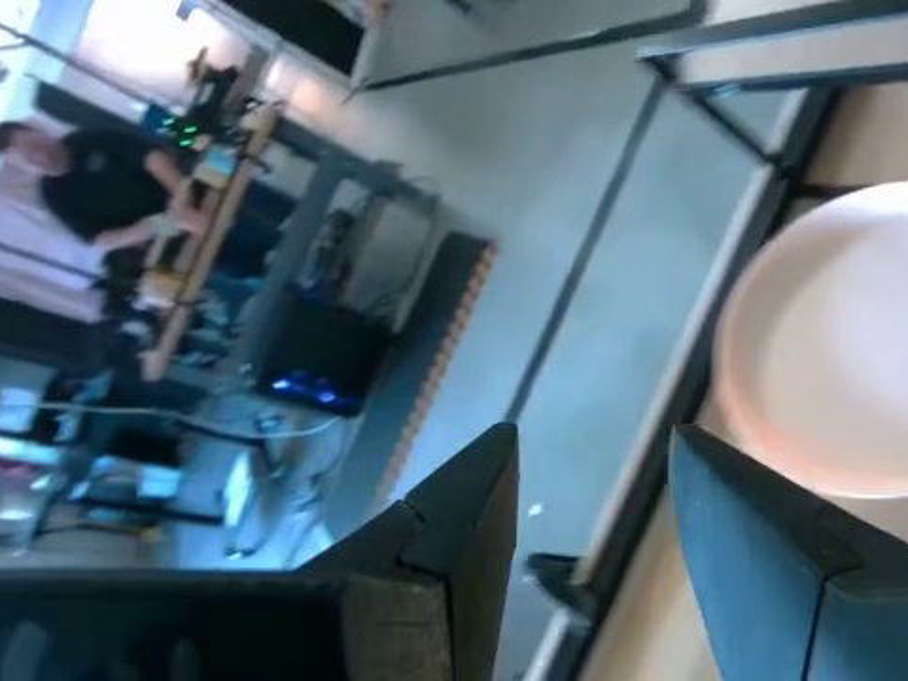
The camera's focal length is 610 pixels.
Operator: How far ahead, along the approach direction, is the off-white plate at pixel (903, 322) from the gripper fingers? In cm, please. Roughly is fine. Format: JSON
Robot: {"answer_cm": 24}
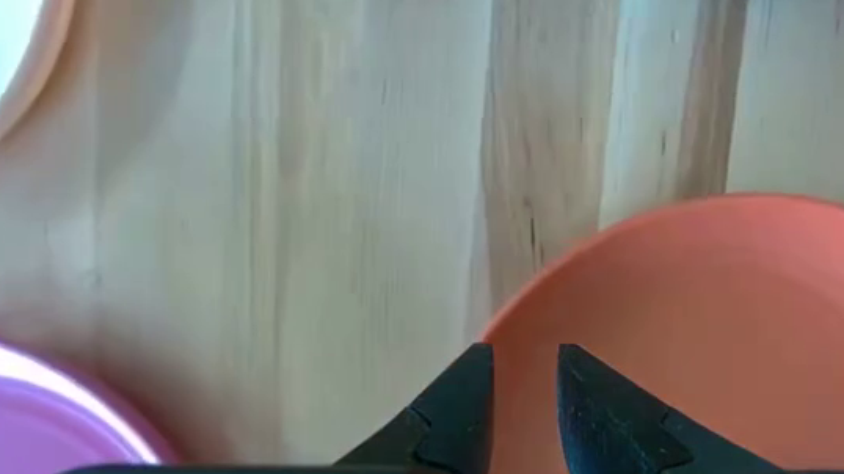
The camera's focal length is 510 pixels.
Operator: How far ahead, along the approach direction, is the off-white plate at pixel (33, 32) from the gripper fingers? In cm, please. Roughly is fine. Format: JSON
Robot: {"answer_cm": 8}
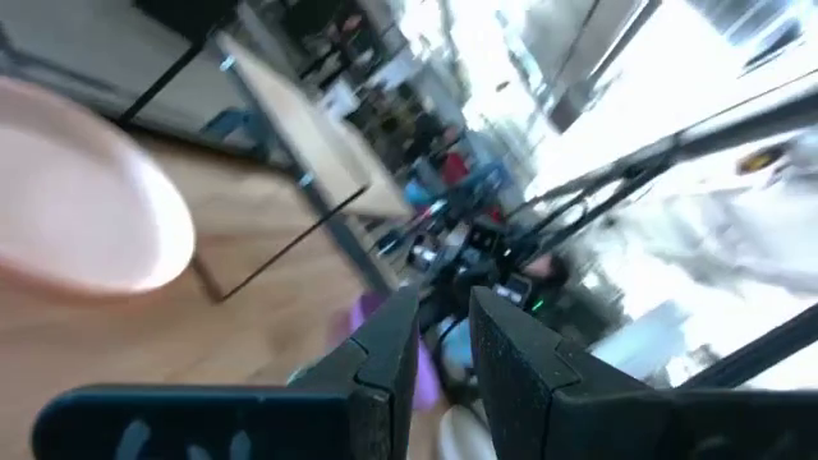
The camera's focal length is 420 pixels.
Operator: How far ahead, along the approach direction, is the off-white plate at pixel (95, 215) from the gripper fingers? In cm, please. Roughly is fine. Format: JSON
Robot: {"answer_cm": 21}
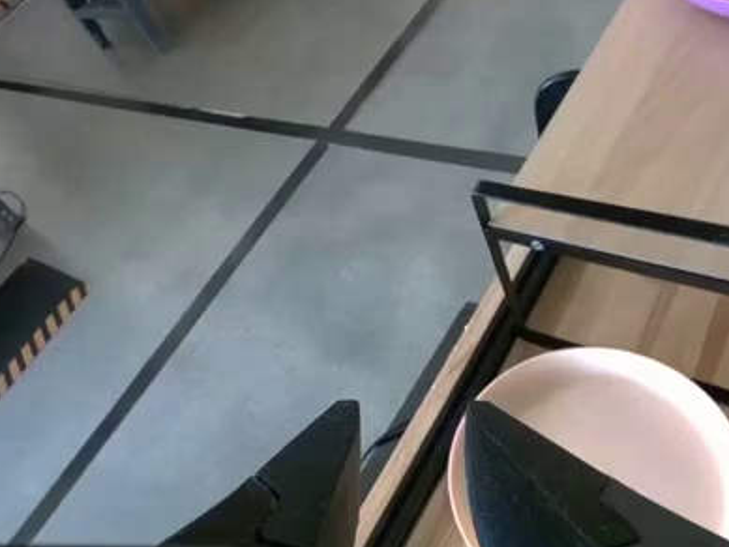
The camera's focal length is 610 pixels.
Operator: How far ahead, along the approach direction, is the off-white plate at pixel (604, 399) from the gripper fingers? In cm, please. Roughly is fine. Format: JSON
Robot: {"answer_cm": 30}
